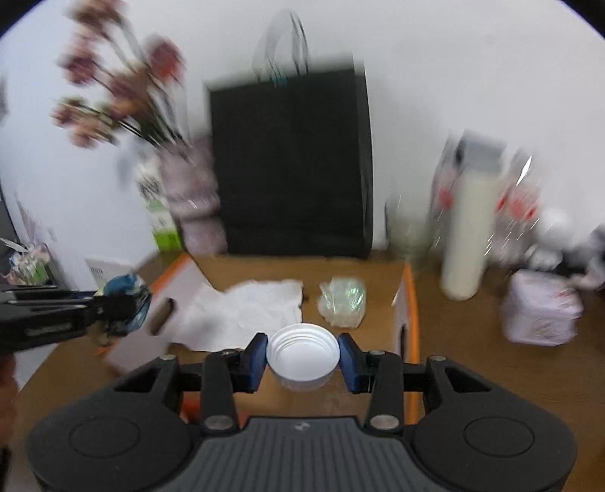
**Question:** The arm sets a ruler down so it separates the white threaded plastic jar lid from the tall cream bottle at pixel x=469, y=235. Which side of the ruler is the white threaded plastic jar lid on in the image, left or right?
**Answer:** Left

**Question:** With only leftward moves allowed in the camera's view, which of the white threaded plastic jar lid or the tall cream bottle at pixel x=469, y=235 should be moved to close the gap between them?
**Answer:** The tall cream bottle

**Question:** If the photo were a map with north at the top, would the tall cream bottle at pixel x=469, y=235 be south of the white threaded plastic jar lid?
**Answer:** No

